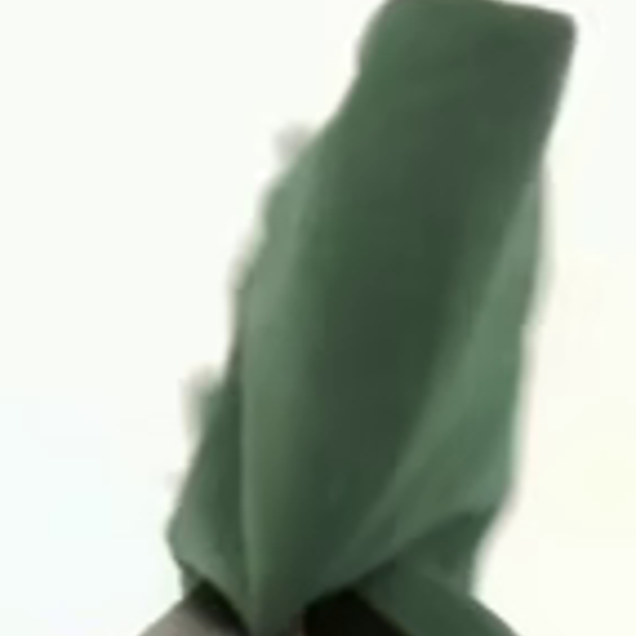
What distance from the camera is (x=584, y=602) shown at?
38.6 cm

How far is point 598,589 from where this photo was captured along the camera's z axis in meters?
0.385

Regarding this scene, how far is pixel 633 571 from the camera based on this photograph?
1.243ft

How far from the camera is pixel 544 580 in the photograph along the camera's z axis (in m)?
0.394

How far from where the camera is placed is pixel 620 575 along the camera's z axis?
381 mm
